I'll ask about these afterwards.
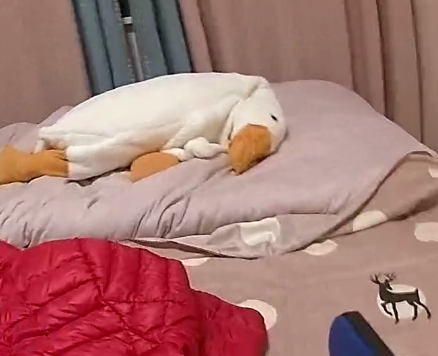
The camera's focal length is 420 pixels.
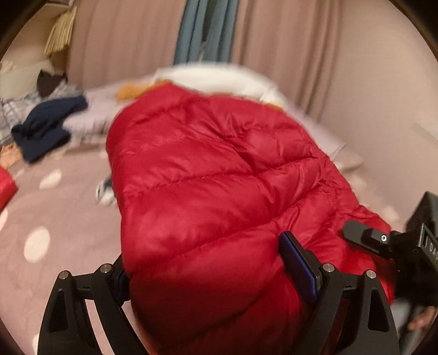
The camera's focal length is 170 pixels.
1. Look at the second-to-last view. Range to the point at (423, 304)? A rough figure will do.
48 centimeters
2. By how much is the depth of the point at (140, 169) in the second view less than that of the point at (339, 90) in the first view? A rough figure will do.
125 centimeters
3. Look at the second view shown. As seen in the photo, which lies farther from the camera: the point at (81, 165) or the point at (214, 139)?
the point at (81, 165)
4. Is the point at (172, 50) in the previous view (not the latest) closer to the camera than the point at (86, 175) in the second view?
no
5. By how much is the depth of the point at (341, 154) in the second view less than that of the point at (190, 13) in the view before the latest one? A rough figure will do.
86 centimeters
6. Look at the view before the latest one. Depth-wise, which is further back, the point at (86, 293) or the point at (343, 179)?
the point at (343, 179)
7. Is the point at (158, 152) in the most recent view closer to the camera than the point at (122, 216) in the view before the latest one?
yes
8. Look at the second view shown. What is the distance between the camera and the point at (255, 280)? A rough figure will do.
7 centimeters
